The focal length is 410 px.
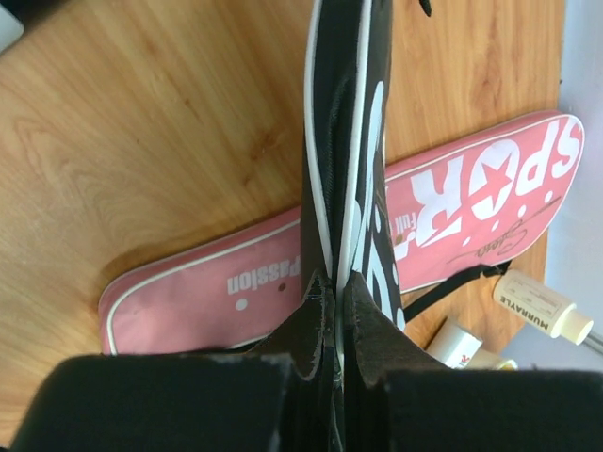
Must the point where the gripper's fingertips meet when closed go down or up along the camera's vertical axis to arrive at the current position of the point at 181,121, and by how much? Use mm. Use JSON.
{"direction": "up", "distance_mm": 89}

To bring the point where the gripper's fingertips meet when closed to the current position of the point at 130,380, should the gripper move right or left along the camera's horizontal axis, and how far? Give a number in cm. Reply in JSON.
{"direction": "left", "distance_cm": 2.8}

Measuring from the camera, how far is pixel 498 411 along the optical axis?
0.030 m

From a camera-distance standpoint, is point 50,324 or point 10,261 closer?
point 10,261

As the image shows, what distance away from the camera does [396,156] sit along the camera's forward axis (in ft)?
1.357

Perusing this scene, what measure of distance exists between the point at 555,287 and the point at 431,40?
0.754 m

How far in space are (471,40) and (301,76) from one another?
0.681 feet

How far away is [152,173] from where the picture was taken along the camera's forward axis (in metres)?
0.288

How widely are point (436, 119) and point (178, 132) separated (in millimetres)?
271

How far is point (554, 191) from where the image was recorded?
60.3 centimetres

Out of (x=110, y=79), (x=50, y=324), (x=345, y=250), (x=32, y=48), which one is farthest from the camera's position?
(x=50, y=324)

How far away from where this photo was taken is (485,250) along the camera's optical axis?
558 millimetres

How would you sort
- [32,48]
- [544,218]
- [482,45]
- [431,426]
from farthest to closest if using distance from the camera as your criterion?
[544,218], [482,45], [32,48], [431,426]

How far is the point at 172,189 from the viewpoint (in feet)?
0.987

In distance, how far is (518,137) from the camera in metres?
0.481

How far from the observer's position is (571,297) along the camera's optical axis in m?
0.848

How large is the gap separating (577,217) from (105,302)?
758 mm

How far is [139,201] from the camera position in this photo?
29.2 cm

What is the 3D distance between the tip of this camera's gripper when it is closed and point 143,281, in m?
0.190

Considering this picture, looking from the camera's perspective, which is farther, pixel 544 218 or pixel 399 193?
pixel 544 218

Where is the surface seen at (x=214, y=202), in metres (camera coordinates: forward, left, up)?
(0.323, 0.066, 0.018)

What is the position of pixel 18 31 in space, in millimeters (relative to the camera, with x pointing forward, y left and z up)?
(181, 116, 81)

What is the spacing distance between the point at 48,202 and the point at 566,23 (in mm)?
594

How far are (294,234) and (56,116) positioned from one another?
18.2 centimetres

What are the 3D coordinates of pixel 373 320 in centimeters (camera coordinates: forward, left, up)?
(9.5, -1.7, -2.2)

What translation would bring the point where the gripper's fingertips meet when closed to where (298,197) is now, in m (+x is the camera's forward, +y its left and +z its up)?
(0.218, 0.016, 0.045)
